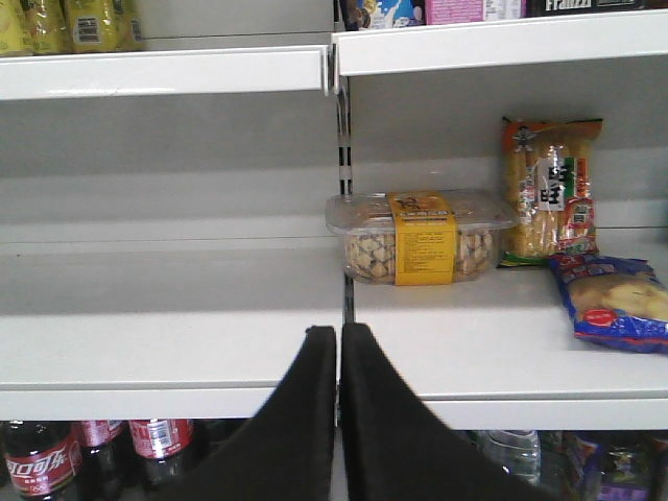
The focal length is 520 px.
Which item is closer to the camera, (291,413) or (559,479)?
(291,413)

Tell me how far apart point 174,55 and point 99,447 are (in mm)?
534

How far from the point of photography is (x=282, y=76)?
1.248ft

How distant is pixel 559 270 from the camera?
0.638 metres

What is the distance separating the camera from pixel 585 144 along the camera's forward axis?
27.18 inches

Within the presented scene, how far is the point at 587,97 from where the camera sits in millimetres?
711

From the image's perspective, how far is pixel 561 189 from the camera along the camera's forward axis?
688 mm

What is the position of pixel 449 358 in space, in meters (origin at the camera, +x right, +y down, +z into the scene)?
(0.117, 0.123, 0.508)

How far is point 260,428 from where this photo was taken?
7.6 cm

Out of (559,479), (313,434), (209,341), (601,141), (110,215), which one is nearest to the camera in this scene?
(313,434)

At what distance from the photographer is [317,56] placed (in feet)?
1.241

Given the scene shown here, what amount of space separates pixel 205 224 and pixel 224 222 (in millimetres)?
31

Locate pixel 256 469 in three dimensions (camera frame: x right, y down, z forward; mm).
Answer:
(-9, 29, 64)

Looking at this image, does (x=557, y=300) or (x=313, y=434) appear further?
(x=557, y=300)

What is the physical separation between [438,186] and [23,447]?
633 millimetres

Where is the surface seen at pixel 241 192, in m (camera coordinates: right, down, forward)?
(-0.134, -0.063, 0.780)

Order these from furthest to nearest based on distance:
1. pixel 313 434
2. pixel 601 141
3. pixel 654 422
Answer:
pixel 601 141, pixel 654 422, pixel 313 434

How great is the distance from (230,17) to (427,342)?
0.485 metres

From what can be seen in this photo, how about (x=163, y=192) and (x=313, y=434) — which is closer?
(x=313, y=434)

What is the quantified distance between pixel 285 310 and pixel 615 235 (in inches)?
19.68

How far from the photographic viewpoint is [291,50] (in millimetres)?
378

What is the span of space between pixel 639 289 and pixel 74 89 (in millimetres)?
563

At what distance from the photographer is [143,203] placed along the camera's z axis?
79.4cm
